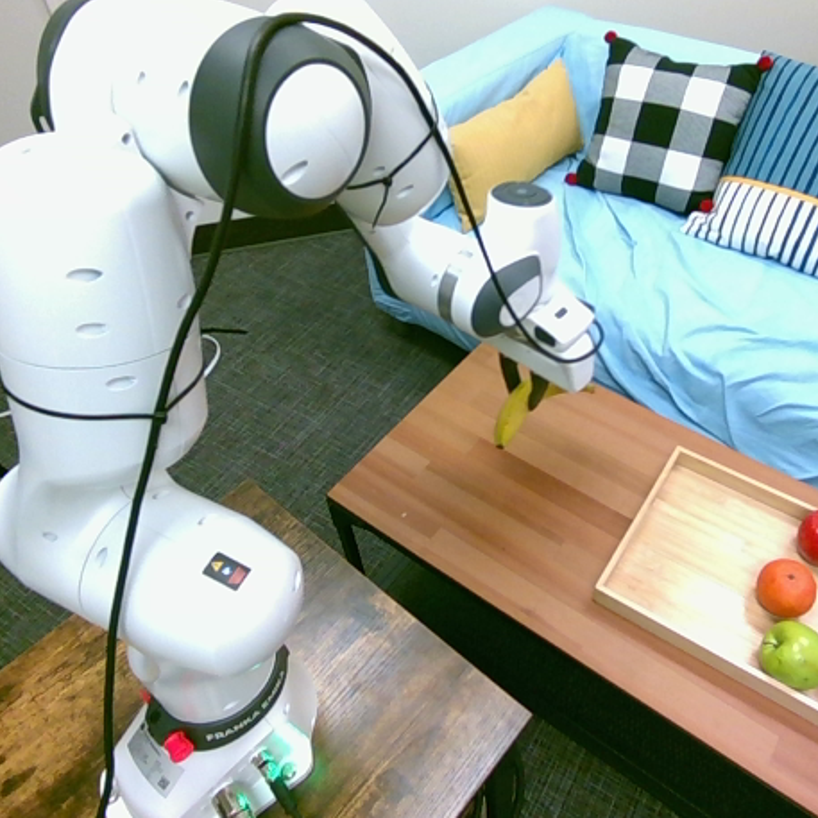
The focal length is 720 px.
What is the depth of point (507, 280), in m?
0.765
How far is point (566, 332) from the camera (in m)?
0.874
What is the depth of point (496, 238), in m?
0.782
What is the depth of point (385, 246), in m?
0.750
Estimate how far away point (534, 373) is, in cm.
98.5
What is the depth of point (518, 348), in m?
0.963
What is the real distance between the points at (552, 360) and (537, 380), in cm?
6.9
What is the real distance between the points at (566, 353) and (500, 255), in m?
0.173
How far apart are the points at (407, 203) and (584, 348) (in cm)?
39.5
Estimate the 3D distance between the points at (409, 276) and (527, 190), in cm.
16.6
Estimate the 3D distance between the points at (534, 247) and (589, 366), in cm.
19.8
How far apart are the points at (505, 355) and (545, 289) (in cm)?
20.2
